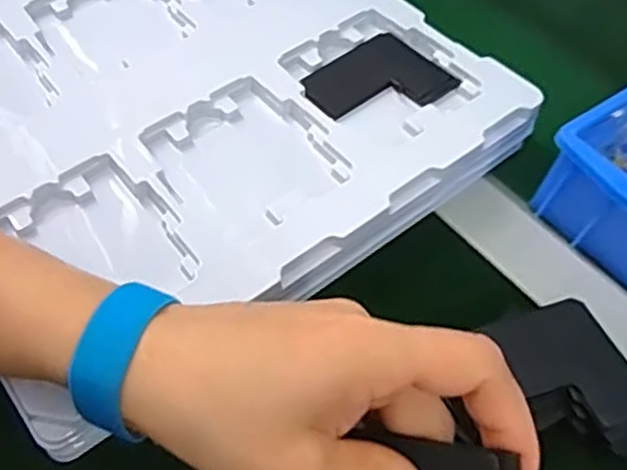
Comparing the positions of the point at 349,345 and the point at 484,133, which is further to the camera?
the point at 484,133

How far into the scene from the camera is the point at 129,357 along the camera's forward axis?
214 millimetres

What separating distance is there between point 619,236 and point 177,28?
273 millimetres

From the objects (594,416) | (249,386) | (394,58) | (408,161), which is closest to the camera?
(249,386)

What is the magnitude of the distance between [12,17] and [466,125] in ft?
0.94

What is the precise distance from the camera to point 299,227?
332mm

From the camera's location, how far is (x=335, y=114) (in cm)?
38.6

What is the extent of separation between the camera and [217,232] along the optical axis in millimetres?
329

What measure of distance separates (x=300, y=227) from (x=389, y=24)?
17.2 cm

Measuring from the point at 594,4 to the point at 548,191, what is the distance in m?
0.21

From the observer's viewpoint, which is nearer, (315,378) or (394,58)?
(315,378)

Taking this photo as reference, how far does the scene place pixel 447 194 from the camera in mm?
391

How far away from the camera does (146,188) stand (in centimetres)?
33.5

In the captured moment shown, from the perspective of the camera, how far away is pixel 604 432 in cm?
31.3

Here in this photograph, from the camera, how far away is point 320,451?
0.696 ft

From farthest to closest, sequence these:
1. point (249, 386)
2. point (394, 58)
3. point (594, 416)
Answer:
point (394, 58) > point (594, 416) > point (249, 386)

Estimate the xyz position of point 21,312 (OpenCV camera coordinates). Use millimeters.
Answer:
(-107, 29, 228)

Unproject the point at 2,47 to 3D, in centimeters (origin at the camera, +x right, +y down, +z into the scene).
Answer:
(-20.0, -12.1, 38.4)

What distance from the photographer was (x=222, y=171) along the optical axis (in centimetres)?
35.6

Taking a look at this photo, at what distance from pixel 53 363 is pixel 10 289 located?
0.104ft

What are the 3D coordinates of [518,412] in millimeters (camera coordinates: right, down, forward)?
(59, 53, 224)

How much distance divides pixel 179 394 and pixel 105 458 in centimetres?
11.5
